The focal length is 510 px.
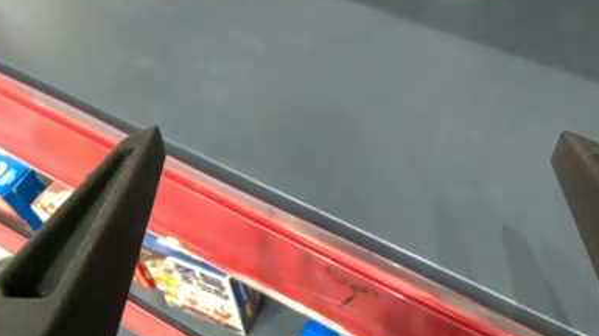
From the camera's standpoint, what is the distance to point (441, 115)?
0.853 ft

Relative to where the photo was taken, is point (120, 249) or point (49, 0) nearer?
point (120, 249)

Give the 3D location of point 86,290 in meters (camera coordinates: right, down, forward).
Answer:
(-0.034, 0.020, 0.083)

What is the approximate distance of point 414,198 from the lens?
0.23 meters

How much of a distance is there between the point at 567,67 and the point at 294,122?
158 mm

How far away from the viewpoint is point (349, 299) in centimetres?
22.1

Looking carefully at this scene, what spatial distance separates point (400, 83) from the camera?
0.899 feet

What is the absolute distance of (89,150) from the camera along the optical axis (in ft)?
0.87

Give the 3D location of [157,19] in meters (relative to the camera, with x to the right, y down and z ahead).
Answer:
(-0.086, -0.091, 0.312)

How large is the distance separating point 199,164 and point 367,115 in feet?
0.29

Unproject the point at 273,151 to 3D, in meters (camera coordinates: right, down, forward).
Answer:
(-0.013, -0.008, 0.251)

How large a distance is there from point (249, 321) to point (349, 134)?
39.2 centimetres

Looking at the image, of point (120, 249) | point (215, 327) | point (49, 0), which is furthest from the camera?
point (215, 327)

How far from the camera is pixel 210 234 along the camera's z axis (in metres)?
0.25

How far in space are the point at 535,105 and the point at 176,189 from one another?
7.49 inches

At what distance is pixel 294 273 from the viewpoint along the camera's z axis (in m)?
0.23

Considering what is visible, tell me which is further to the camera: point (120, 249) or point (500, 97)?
point (500, 97)

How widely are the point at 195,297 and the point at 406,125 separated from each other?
0.40 m

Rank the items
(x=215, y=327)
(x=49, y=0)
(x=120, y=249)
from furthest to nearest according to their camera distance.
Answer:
(x=215, y=327) > (x=49, y=0) > (x=120, y=249)

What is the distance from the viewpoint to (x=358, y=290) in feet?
0.71

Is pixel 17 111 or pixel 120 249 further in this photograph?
pixel 17 111

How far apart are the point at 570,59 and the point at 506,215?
11.8 centimetres

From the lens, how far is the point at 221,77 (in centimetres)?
28.2
